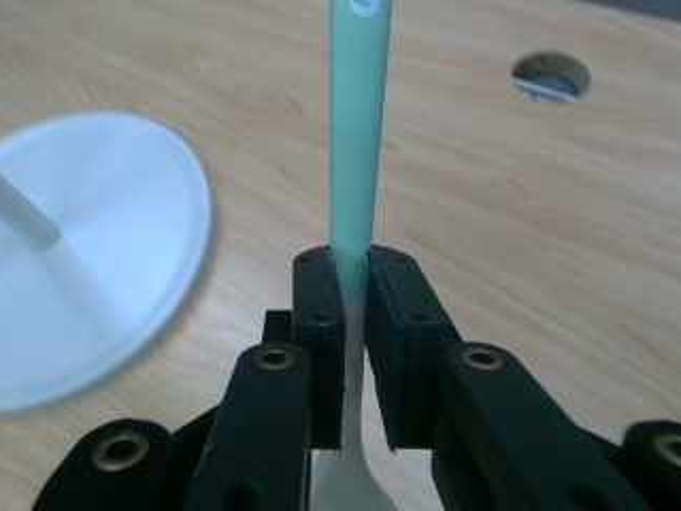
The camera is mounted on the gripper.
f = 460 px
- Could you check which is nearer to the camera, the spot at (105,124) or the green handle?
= green handle
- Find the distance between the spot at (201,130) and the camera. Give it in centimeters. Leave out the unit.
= 31.4
